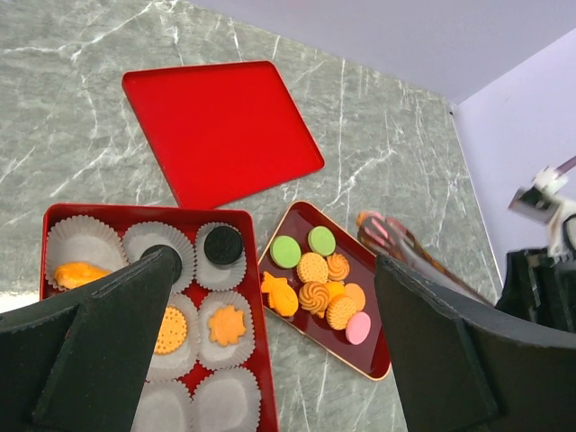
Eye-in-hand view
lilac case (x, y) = no lilac case in this image
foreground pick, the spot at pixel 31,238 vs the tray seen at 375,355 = the spot at pixel 31,238
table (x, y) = 387,135
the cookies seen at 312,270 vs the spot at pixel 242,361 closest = the spot at pixel 242,361
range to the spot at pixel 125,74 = 441 mm
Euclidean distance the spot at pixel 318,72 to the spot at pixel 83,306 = 637 mm
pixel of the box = 135,211
